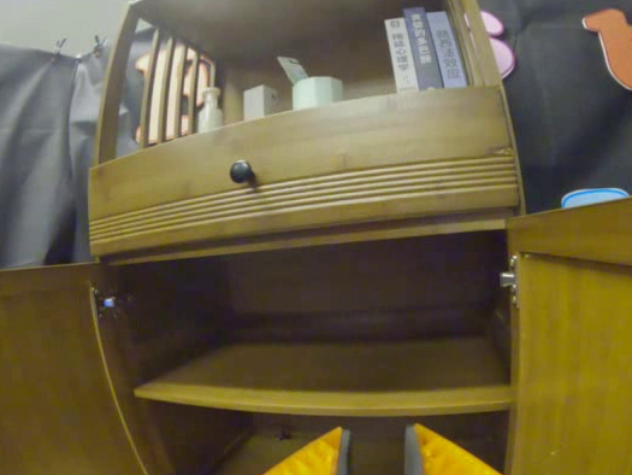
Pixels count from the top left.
Q: Which sits closer to the camera, the spot at pixel (471, 362) or the spot at pixel (244, 320), in this frame?
A: The spot at pixel (471, 362).
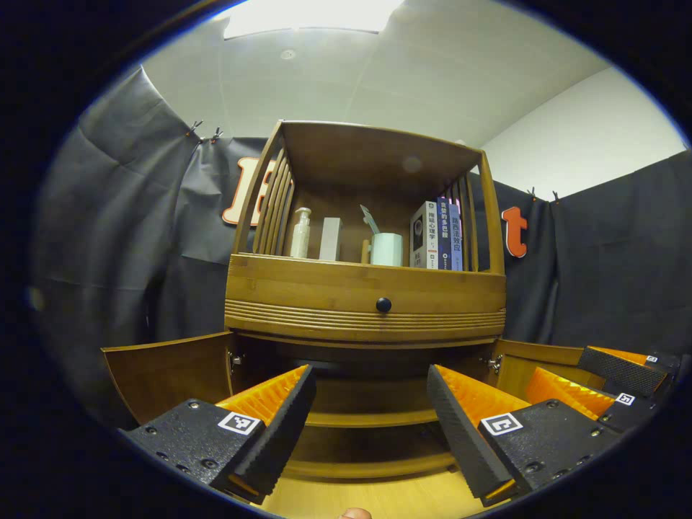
Q: Which sits closer to the camera, the spot at pixel (231, 369) or the spot at pixel (497, 116), in this frame?
A: The spot at pixel (231, 369).
